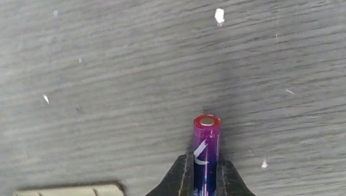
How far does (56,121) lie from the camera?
16.1 centimetres

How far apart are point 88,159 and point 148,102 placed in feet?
0.14

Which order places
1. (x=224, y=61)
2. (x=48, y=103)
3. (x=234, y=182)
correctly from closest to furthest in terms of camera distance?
(x=234, y=182) < (x=224, y=61) < (x=48, y=103)

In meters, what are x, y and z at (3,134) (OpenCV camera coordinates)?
(-0.076, 0.017, 0.170)

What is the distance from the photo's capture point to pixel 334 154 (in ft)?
0.45

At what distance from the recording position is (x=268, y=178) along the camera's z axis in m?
0.15

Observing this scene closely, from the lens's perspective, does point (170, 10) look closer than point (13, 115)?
Yes

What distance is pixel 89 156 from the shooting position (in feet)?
0.54

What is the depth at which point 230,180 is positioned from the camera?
0.371 feet

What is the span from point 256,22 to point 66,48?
7.4 centimetres

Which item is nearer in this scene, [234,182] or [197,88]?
[234,182]

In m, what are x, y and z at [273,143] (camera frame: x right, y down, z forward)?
(0.040, 0.018, 0.140)

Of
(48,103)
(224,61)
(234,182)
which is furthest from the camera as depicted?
(48,103)

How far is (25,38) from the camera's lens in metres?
0.15

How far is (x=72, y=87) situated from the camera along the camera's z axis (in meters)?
0.15

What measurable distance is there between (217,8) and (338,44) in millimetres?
44

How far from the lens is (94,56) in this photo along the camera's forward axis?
0.14m

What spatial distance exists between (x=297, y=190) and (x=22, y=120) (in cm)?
12.3

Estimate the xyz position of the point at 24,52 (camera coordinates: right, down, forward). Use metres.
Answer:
(-0.059, -0.018, 0.152)

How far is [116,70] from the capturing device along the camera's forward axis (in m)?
0.14

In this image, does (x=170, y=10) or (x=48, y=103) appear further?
(x=48, y=103)

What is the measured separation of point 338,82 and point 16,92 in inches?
5.12

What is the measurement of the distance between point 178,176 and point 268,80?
0.05 m
